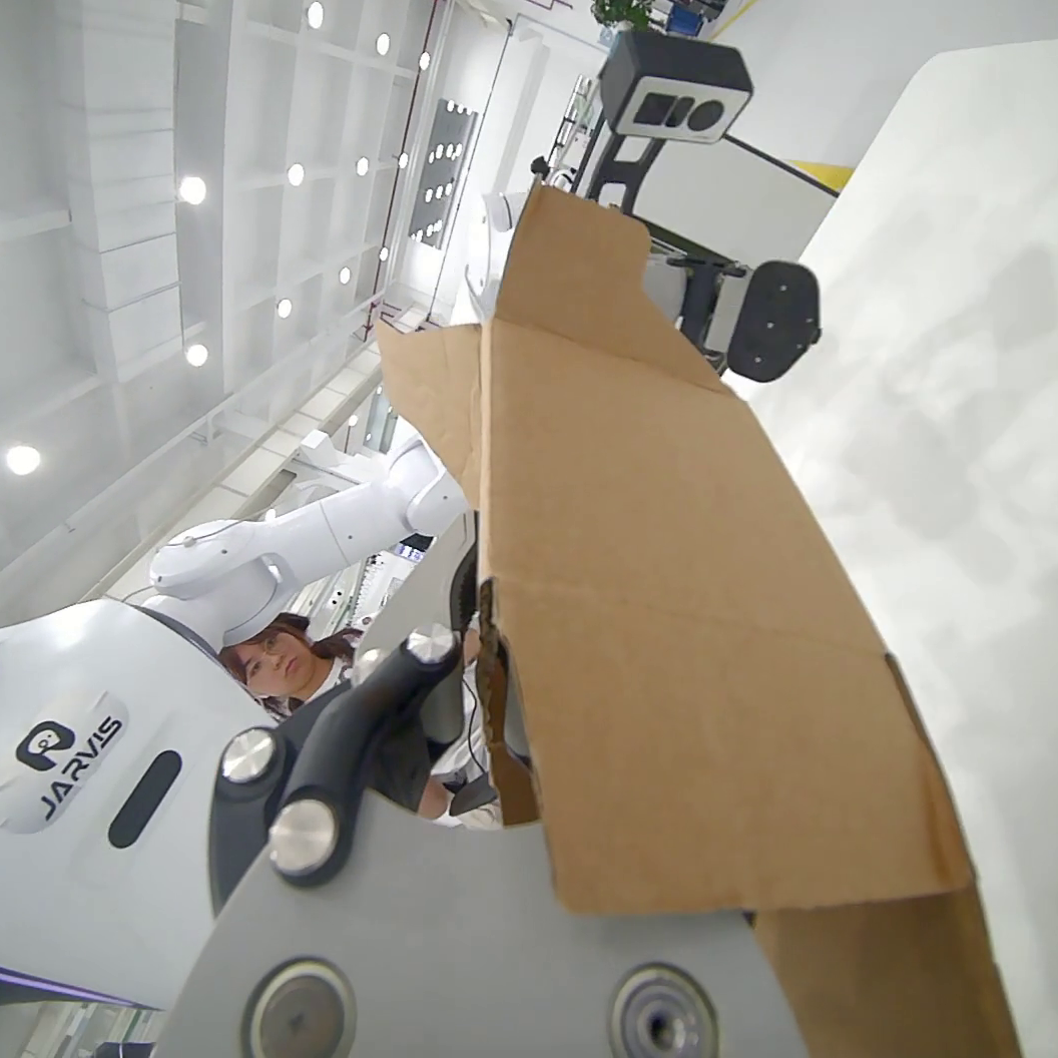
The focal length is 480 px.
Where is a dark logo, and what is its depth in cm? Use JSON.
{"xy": [35, 750], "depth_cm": 29.7}
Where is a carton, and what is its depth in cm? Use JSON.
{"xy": [725, 736], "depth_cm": 6.0}
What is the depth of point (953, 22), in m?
1.17
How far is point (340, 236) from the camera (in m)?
5.76
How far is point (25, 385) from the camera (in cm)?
354.4
